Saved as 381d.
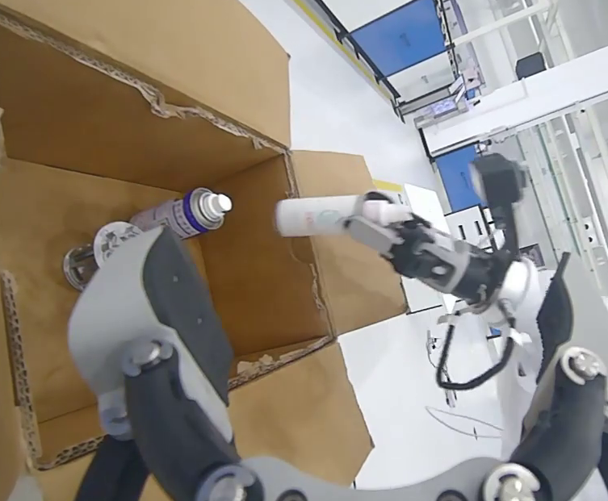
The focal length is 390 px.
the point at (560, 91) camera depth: 180in
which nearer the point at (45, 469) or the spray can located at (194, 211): The point at (45, 469)
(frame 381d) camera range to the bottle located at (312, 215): 16in
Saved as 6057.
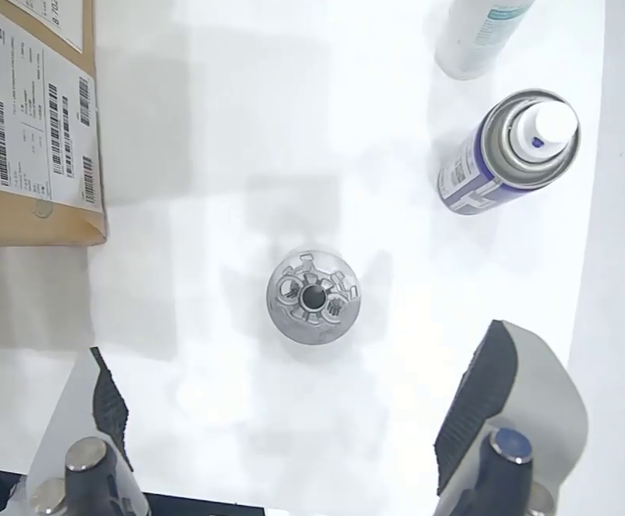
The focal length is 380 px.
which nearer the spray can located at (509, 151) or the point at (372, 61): The spray can located at (509, 151)
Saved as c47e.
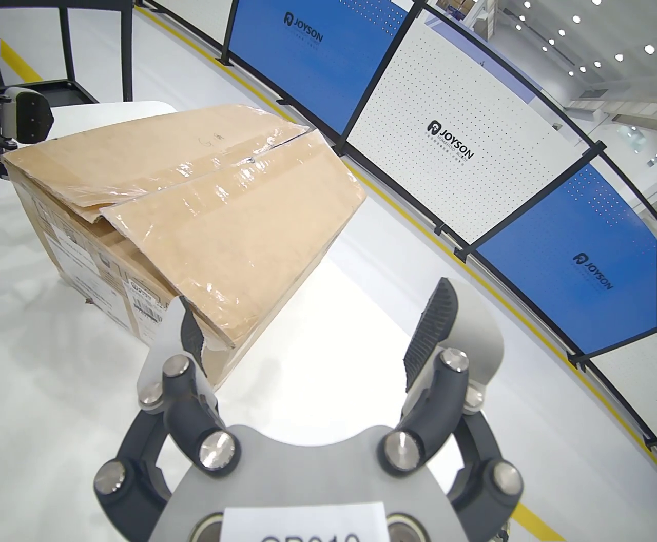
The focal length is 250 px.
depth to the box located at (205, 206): 8in
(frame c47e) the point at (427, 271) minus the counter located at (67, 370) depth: 62in
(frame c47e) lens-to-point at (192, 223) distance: 7in
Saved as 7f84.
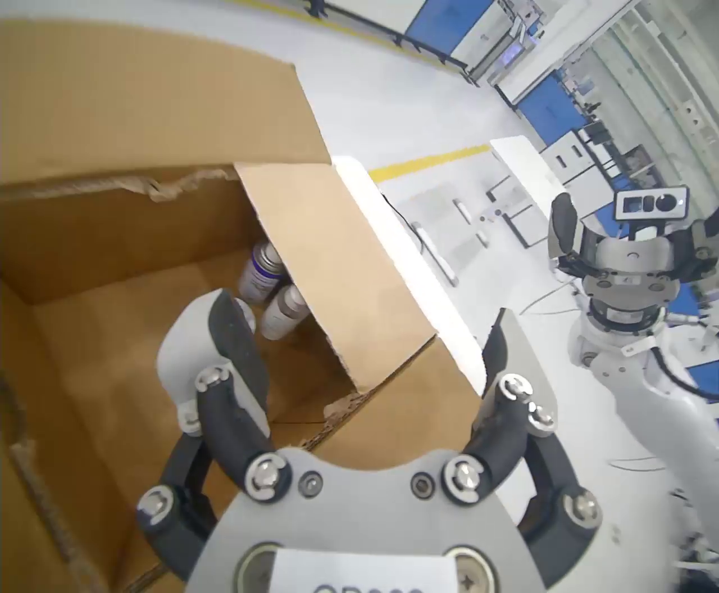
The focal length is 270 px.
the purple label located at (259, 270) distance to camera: 11in
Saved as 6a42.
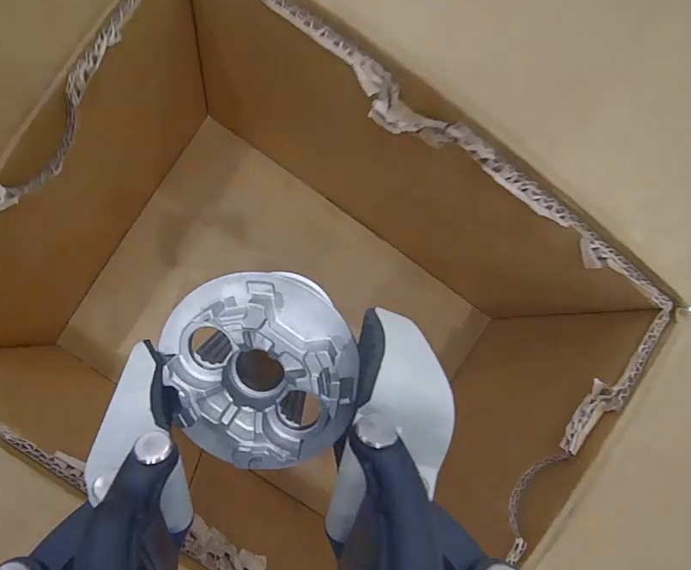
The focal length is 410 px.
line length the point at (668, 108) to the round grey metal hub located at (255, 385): 9in
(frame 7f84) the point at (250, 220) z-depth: 13in
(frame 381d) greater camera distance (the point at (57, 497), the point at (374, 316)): The point at (374, 316)
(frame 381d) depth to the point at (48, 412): 13in
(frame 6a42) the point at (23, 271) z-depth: 8in
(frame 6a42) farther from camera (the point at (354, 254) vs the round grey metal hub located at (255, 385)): The point at (354, 254)
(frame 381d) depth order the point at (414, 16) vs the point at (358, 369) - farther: The point at (414, 16)
